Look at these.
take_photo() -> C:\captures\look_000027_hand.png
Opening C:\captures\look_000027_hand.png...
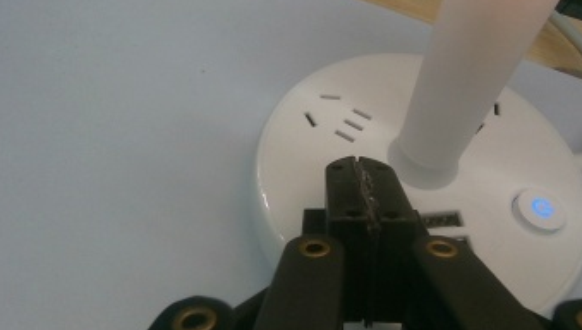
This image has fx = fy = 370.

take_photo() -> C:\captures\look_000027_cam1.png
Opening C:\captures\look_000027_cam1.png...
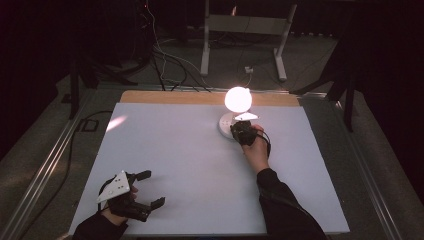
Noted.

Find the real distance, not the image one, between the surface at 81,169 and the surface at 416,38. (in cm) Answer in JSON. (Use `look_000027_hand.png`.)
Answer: {"estimate_cm": 18.5}
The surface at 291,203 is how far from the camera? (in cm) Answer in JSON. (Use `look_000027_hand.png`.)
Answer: {"estimate_cm": 12.0}
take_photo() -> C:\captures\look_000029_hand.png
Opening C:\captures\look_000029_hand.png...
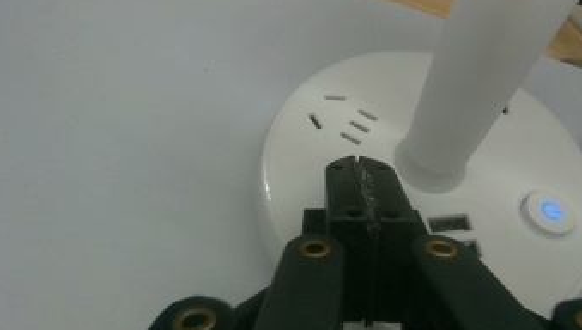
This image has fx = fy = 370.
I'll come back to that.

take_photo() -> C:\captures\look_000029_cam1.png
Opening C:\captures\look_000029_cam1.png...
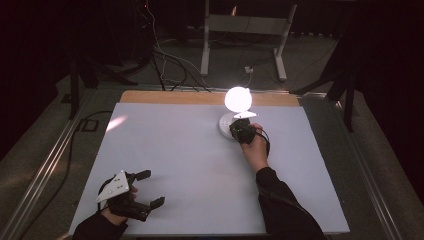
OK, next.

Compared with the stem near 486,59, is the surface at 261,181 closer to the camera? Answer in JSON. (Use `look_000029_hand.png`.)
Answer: {"estimate": false}
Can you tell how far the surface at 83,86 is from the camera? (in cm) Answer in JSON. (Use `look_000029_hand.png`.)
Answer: {"estimate_cm": 18.8}
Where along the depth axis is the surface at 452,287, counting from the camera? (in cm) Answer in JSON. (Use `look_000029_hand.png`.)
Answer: {"estimate_cm": 5.9}
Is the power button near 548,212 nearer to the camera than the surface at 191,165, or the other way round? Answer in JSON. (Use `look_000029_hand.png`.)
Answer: {"estimate": "power button near 548,212"}
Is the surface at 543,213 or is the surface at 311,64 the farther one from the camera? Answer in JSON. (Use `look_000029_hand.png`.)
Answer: {"estimate": "surface at 311,64"}
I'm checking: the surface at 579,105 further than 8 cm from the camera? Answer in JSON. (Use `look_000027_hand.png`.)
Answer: {"estimate": true}
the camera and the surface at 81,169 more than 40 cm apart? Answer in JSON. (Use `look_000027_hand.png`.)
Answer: {"estimate": false}
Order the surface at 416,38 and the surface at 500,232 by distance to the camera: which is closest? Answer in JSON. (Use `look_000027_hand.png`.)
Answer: {"estimate": "surface at 500,232"}
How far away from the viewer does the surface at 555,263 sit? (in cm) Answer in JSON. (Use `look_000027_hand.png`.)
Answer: {"estimate_cm": 10.6}
